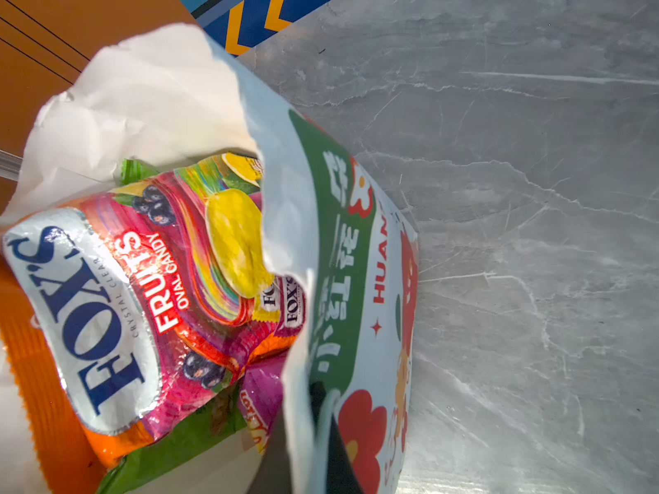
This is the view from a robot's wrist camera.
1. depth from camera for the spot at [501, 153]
The depth is 29.3 cm.
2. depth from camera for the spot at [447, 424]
The depth is 26.7 cm.
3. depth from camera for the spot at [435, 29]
The depth is 34.1 cm.
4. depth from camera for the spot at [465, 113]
The depth is 31.2 cm.
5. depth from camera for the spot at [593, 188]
The depth is 26.3 cm.
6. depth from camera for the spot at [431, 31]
The depth is 34.3 cm.
